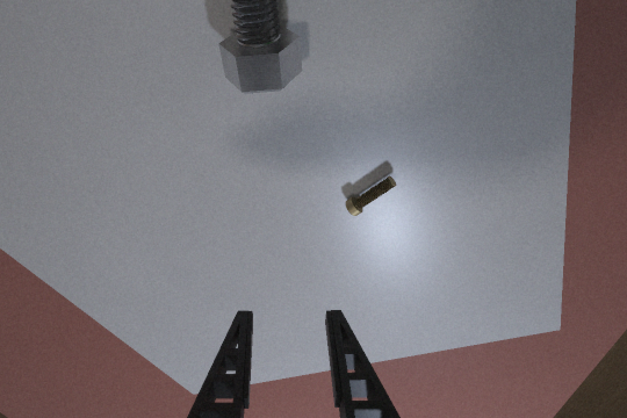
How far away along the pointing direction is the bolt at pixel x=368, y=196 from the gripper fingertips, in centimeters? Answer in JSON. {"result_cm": 7.9}
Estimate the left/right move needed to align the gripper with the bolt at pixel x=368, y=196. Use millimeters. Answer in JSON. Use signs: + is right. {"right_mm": 41}
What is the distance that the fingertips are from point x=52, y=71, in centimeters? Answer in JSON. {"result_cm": 13.5}
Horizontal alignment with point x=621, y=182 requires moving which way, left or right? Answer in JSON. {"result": "right"}
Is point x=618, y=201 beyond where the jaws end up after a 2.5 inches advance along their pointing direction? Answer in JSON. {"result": true}
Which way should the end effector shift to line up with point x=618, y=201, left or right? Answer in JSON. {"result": "right"}
